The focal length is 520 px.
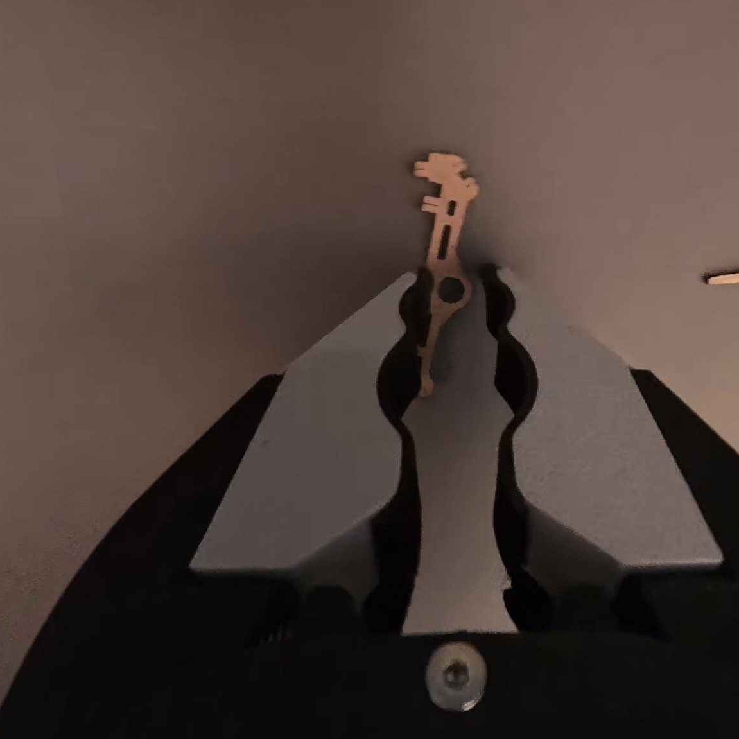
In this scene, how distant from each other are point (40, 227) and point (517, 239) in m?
0.152

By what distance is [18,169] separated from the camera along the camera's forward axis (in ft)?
0.598

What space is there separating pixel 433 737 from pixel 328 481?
0.117 feet

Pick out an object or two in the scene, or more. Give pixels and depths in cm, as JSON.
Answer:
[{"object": "grey table", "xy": [716, 34], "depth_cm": 11.9}]

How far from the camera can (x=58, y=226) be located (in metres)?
0.183

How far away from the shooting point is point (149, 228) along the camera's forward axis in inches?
6.89

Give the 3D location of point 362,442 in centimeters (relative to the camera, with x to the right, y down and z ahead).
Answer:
(0.0, 1.1, 8.4)

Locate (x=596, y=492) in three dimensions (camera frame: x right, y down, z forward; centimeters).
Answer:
(3.2, 1.7, 7.0)

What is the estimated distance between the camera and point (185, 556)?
0.240 feet

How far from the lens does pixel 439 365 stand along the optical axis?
160mm

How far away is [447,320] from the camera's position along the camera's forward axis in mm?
156

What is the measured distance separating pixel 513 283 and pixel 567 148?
0.173ft

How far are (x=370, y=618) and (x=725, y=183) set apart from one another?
0.571 ft

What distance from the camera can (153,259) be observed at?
17.7cm

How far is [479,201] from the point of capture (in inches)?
5.76
